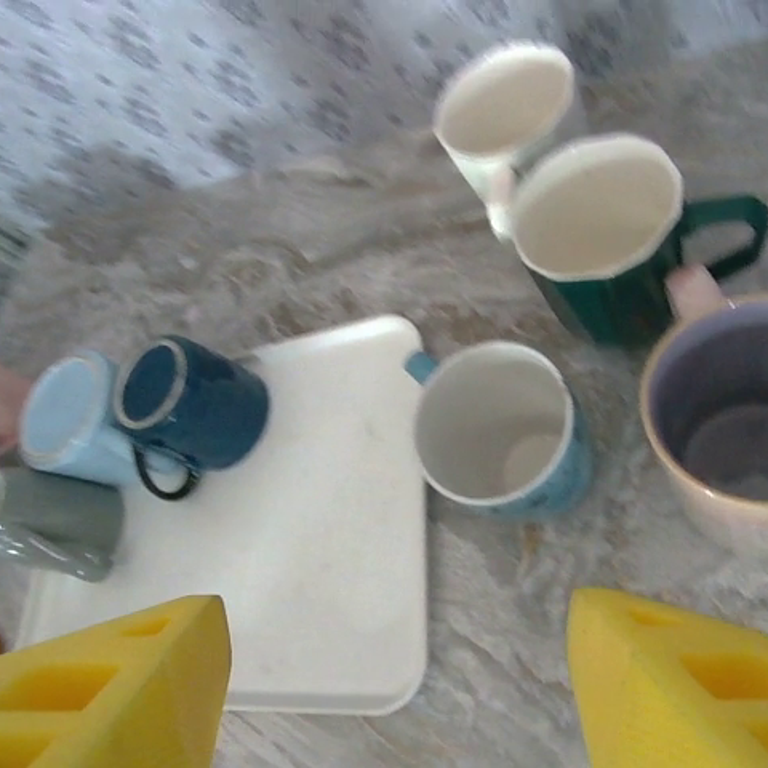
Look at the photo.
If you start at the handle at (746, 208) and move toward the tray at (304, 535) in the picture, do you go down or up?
Down
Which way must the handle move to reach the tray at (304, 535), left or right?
Left
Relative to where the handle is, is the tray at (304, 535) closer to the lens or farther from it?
Farther
